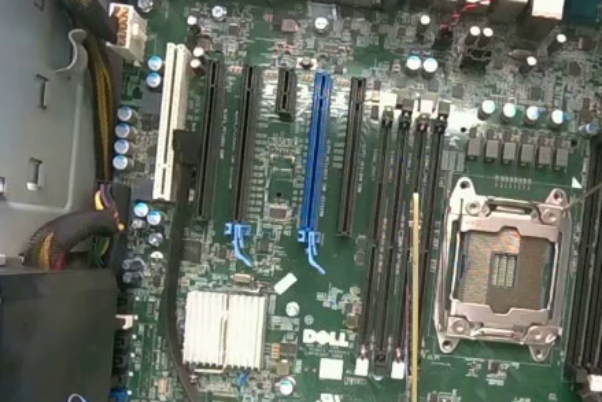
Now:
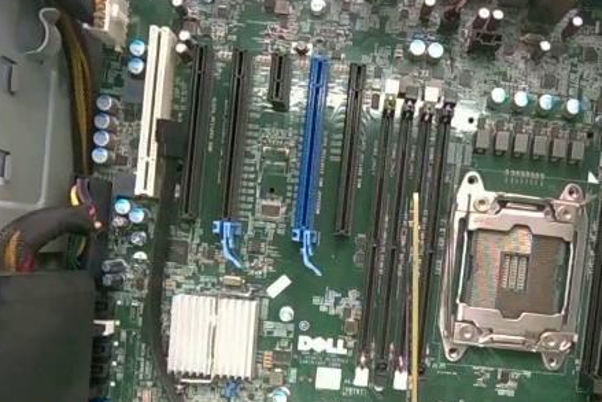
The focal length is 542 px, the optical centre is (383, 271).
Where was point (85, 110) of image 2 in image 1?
[107, 121]
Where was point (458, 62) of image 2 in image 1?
[451, 76]
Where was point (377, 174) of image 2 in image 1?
[377, 180]
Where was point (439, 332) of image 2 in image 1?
[434, 326]
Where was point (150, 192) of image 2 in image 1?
[166, 197]
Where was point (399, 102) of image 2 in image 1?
[397, 113]
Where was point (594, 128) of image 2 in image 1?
[577, 136]
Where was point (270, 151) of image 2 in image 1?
[277, 158]
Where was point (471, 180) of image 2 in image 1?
[463, 185]
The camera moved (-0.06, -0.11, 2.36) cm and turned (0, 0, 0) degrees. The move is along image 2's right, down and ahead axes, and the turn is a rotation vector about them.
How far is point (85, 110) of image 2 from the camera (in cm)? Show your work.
Match in image 1: (107, 121)
Lens distortion: small
With the camera's turn undone = (107, 121) rotated by (0, 0, 0) degrees = (107, 121)
Parallax in x = 107 - 85 = 22 px
Pixels from centre = 107 - 383 = -276 px
Depth = (focal length * move right - pixels from centre * move ahead) / parallax = (542 * (-0.06) - (-276) * 2.36) / 22 = (-32.52 - (-651.36)) / 22 = 618.84 / 22 = 28.1 cm
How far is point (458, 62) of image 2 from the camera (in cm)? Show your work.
Match in image 1: (451, 76)
Lens distortion: small
With the camera's turn undone = (451, 76) rotated by (0, 0, 0) degrees = (451, 76)
Parallax in y = 76 - 62 = 14 px
Pixels from centre = 76 - 271 = -195 px
Depth = (focal length * move down - pixels from centre * move ahead) / parallax = (542 * (-0.11) - (-195) * 2.36) / 14 = (-59.62 - (-460.2)) / 14 = 400.58 / 14 = 28.6 cm
